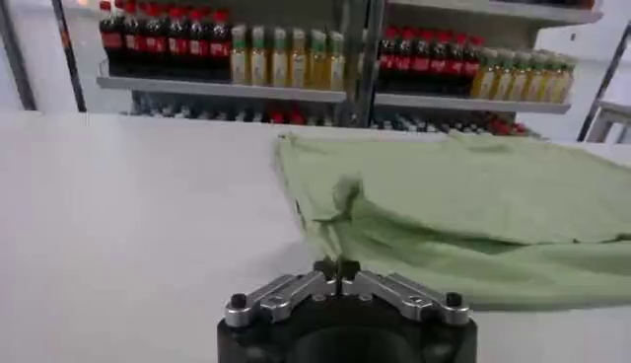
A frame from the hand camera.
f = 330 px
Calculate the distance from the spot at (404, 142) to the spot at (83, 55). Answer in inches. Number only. 64.7
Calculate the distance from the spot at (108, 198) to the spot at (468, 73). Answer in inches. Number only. 54.1
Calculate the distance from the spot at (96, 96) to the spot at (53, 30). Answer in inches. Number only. 16.3
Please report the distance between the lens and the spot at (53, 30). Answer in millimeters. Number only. 1591
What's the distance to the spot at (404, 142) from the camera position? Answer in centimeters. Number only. 52.3
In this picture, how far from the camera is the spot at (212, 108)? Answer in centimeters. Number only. 143.5
